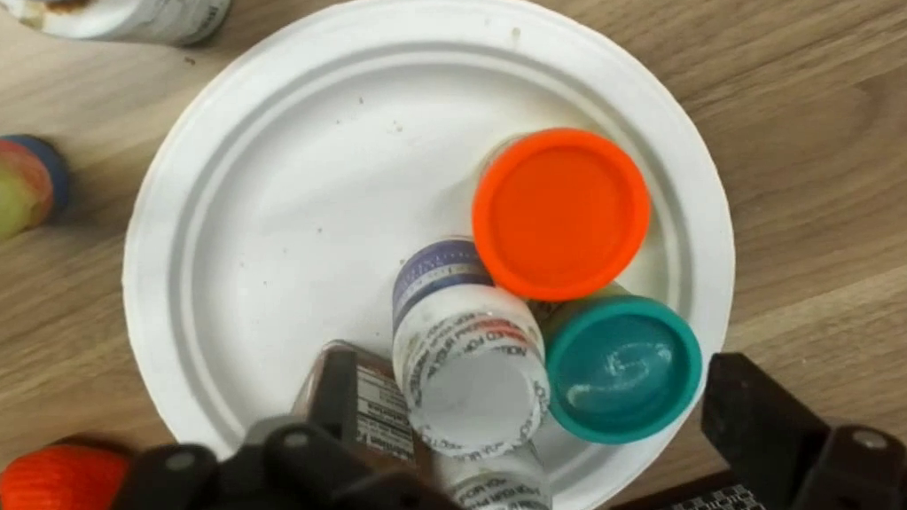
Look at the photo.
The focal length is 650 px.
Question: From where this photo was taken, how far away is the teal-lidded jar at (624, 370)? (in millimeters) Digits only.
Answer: 208

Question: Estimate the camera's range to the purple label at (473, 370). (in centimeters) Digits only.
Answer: 17.2

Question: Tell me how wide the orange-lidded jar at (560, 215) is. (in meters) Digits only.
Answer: 0.052

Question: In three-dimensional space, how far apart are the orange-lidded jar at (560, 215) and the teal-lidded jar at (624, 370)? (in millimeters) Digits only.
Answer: 57

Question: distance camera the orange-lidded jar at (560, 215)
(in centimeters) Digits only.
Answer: 19.0

